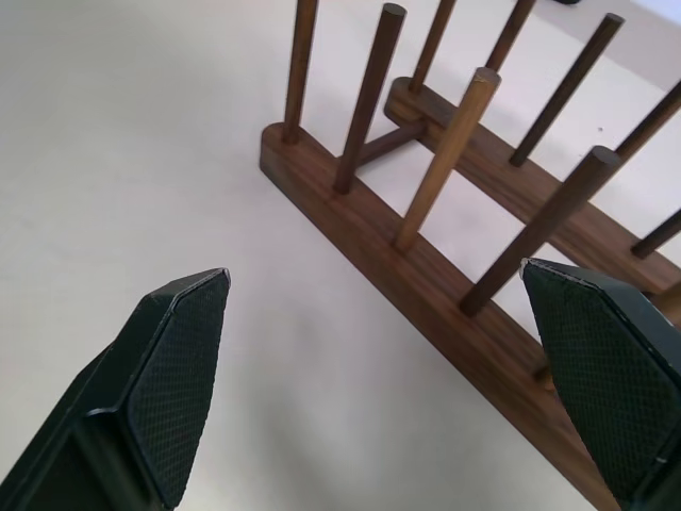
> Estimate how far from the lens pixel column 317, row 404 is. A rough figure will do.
About 15 cm
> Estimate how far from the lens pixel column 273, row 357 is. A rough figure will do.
About 16 cm
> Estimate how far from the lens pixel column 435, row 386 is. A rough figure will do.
About 16 cm
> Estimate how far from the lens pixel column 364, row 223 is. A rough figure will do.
About 18 cm
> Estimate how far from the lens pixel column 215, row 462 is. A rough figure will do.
About 13 cm
